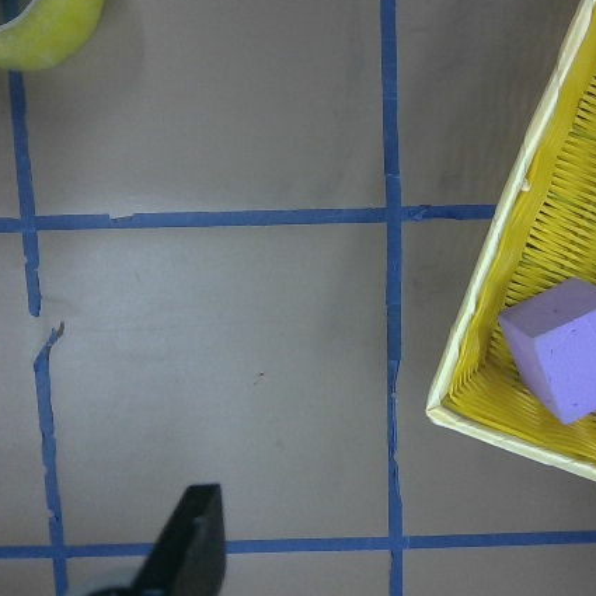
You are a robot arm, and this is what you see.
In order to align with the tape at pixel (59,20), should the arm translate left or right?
Left.
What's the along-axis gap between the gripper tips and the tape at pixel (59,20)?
9.4 in.
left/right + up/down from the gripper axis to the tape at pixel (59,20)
7.7 in to the left; 6.9 in up.
